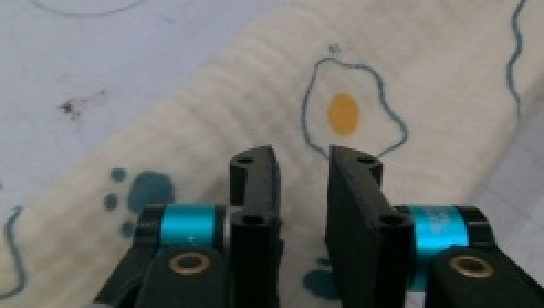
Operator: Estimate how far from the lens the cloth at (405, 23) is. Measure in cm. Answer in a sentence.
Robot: Looking through the camera, the cloth at (405, 23) is about 12.9 centimeters away.
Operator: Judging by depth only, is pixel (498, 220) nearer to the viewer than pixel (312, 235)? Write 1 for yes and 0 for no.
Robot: 0
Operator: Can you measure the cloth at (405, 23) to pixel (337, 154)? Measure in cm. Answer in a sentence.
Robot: A string stretched from the cloth at (405, 23) to pixel (337, 154) would measure 5.4 centimeters.
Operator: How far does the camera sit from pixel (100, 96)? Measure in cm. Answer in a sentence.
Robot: The estimated depth of pixel (100, 96) from the camera is 13.4 centimeters.
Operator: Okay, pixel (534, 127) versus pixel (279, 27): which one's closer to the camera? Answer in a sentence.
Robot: When pixel (534, 127) and pixel (279, 27) are compared by distance to the camera, the closer is pixel (279, 27).
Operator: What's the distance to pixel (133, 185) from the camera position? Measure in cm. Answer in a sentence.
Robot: Pixel (133, 185) is at a depth of 8.8 centimeters.
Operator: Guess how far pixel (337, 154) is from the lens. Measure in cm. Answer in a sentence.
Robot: The distance between the lens and pixel (337, 154) is 9.4 centimeters.
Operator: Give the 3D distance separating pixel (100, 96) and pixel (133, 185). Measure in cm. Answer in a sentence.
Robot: The distance from pixel (100, 96) to pixel (133, 185) is 5.5 centimeters.
